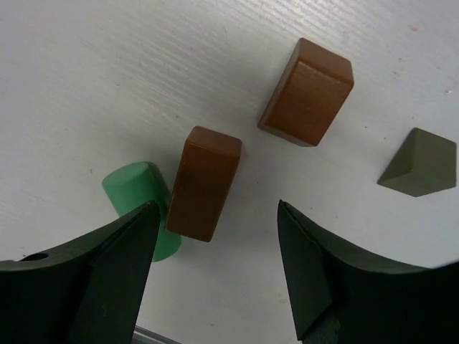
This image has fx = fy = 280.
1. If one arm comes in from the left edge of the photo and another from the right, which arm is nearer to the green block at x=421, y=170, right or left?
right
2. Is it wrong to say the brown block at x=211, y=154 isn't to the right of the green block at x=421, y=170?
no
